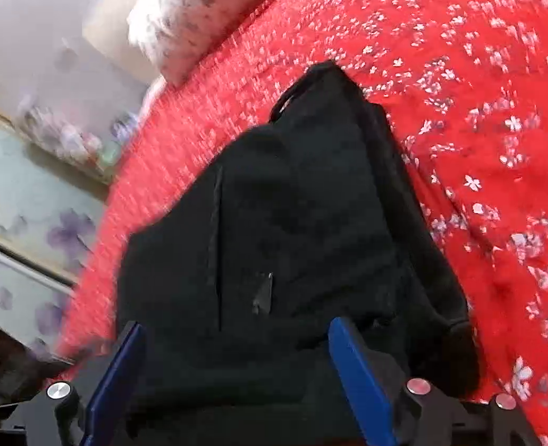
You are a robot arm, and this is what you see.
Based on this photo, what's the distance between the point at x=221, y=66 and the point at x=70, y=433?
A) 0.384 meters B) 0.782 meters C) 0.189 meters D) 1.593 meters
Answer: B) 0.782 meters
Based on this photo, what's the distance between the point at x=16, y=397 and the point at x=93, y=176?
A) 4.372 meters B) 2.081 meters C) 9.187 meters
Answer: B) 2.081 meters
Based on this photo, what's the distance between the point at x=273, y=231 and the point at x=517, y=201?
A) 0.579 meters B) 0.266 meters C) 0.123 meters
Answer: C) 0.123 meters
